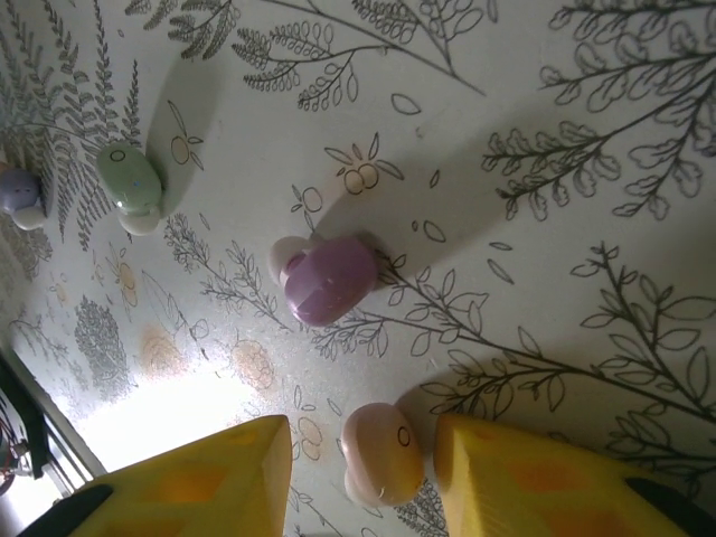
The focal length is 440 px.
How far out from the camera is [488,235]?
7.5cm

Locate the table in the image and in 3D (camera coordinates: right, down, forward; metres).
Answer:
(537, 168), at (0.028, -0.016, 0.068)

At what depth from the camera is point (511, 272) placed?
7.5 centimetres

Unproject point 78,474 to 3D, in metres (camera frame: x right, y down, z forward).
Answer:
(-0.191, 0.140, 0.292)

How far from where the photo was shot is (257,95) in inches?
3.96

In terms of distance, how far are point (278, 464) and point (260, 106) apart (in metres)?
0.08

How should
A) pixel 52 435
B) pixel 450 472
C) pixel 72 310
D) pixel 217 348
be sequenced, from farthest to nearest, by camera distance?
pixel 52 435 → pixel 72 310 → pixel 217 348 → pixel 450 472

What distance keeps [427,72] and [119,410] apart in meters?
0.21

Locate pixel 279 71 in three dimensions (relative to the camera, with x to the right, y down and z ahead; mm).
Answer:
(-18, -43, 95)

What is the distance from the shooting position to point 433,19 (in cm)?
7.2

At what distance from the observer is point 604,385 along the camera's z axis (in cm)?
7.0

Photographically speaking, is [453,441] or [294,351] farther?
[294,351]

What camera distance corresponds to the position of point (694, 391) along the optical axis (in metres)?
0.06

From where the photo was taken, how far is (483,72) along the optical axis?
2.72 inches

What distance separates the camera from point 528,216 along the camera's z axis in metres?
0.07

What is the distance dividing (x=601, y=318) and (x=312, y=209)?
61mm

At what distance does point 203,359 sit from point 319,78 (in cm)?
10.1

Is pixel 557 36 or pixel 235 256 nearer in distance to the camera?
pixel 557 36
